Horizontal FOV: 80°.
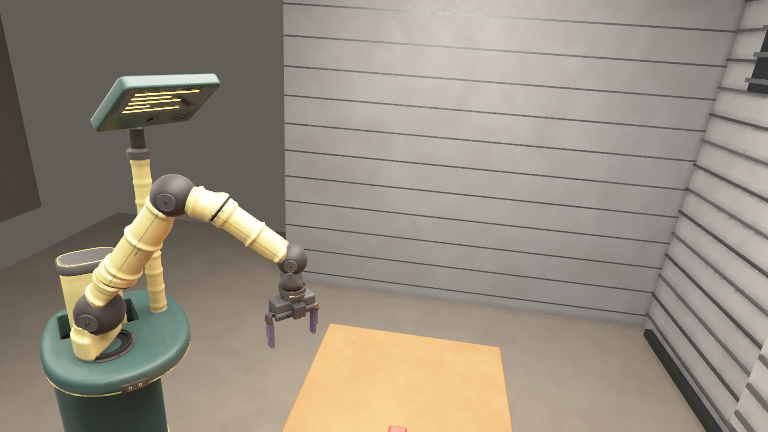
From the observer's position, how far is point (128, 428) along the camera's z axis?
138.0 centimetres

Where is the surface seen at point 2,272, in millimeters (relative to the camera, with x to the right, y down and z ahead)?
(-3142, 465, 3757)

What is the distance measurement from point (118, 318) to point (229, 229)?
0.394 m

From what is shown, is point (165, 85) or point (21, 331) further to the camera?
point (21, 331)

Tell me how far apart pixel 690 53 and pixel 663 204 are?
1.023 meters

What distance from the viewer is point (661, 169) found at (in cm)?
319.7

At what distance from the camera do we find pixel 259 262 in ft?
13.844

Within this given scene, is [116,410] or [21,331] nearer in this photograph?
[116,410]

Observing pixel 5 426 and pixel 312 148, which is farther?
pixel 312 148

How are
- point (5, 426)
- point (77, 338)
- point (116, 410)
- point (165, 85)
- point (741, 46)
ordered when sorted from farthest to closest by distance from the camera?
point (741, 46) → point (5, 426) → point (116, 410) → point (77, 338) → point (165, 85)

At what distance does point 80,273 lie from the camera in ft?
3.954

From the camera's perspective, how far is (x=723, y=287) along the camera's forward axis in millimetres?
2710

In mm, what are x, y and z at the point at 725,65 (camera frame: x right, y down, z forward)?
(2188, -964, 2922)

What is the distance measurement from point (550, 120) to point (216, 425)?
2.832 meters

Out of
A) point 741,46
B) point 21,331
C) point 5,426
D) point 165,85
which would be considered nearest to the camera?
point 165,85

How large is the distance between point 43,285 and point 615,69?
14.883 ft

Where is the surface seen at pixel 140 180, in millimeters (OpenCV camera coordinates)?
(-648, -95, 1215)

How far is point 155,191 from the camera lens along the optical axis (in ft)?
3.325

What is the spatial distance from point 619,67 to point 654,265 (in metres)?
1.501

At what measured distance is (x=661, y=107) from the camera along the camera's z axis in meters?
3.060

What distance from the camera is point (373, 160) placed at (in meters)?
3.473

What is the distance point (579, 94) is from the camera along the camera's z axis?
10.187ft

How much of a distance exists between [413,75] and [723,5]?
1953 millimetres
